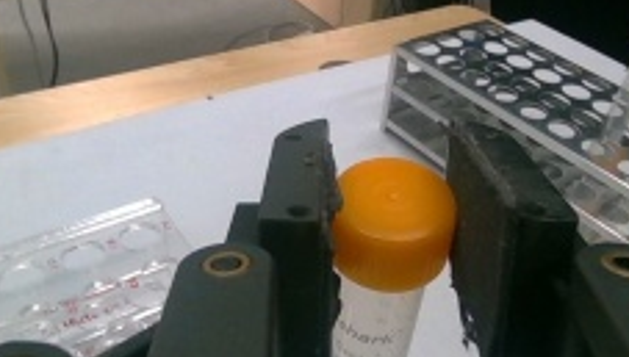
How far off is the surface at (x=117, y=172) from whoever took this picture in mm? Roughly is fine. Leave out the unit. 397
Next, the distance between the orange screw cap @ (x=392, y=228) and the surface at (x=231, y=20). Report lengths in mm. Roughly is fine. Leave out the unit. 2187
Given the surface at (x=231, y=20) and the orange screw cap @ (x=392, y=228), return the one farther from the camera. surface at (x=231, y=20)
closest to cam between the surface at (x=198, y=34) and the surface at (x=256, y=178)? surface at (x=256, y=178)
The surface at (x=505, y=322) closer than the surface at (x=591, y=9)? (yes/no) Yes
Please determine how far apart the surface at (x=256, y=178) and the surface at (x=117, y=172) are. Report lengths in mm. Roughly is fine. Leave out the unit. 90
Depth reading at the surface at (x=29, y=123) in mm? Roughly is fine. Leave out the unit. 465
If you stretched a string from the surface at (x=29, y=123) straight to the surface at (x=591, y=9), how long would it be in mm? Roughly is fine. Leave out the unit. 1182
